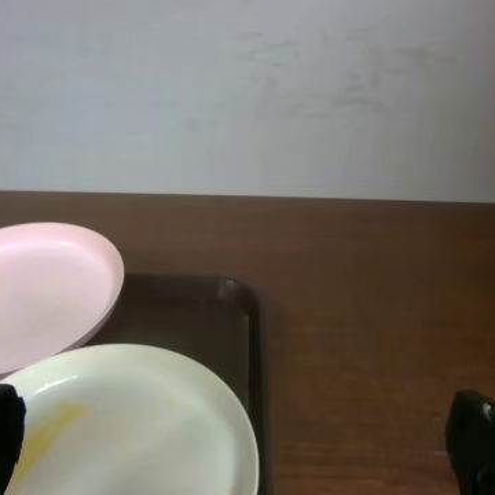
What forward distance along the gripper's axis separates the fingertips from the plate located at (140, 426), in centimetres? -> around 13.9 cm
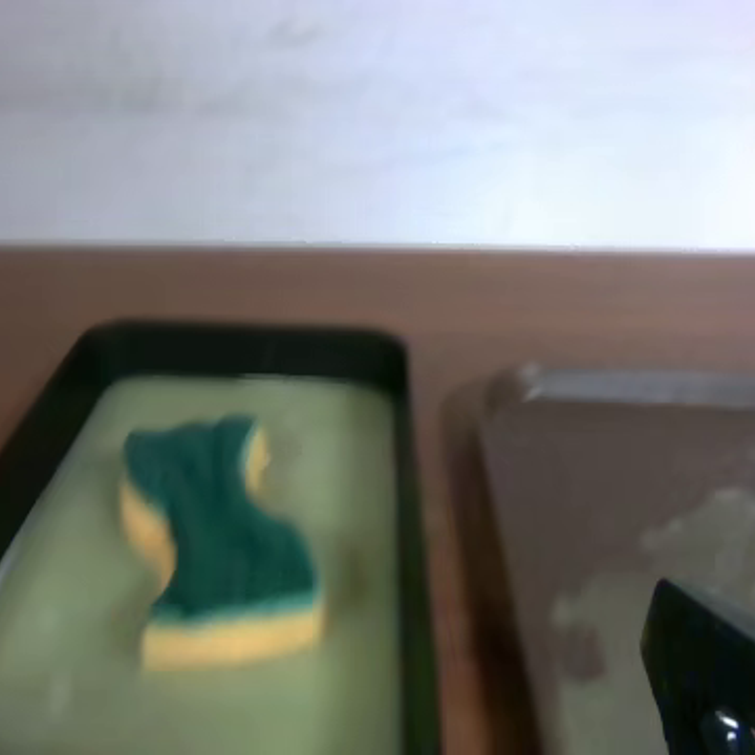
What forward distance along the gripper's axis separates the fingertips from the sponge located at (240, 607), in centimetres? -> around 11.1 cm
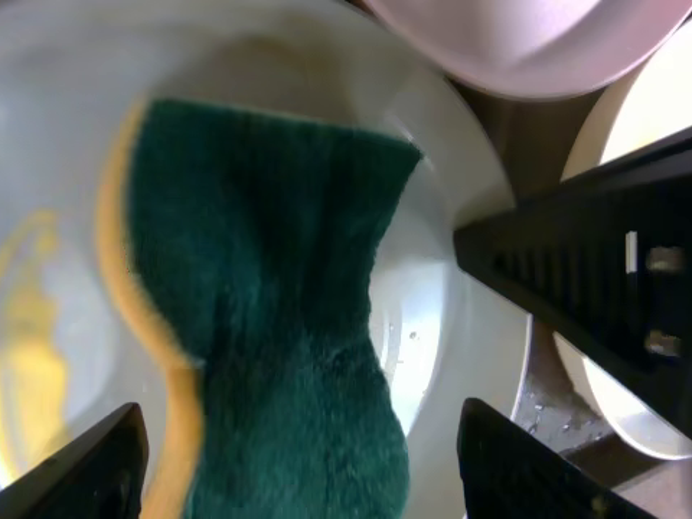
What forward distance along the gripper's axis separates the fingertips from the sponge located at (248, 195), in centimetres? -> around 2.0 cm
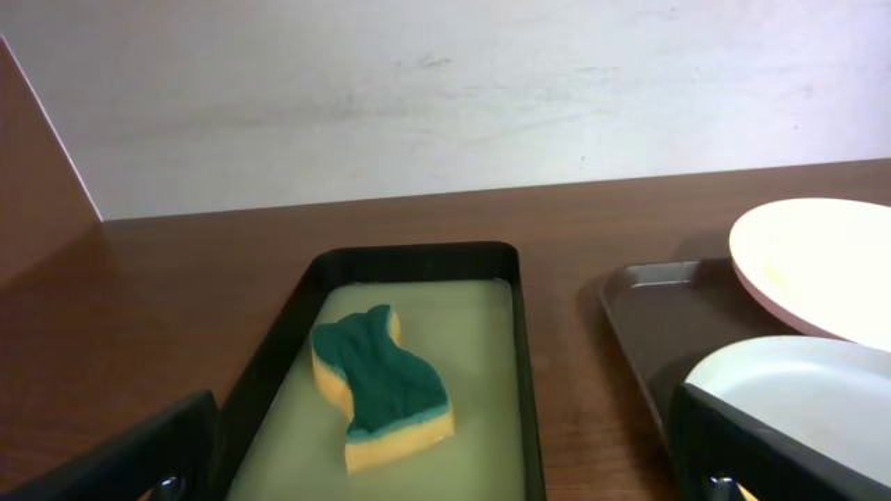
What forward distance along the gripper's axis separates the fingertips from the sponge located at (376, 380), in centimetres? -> around 15.0 cm
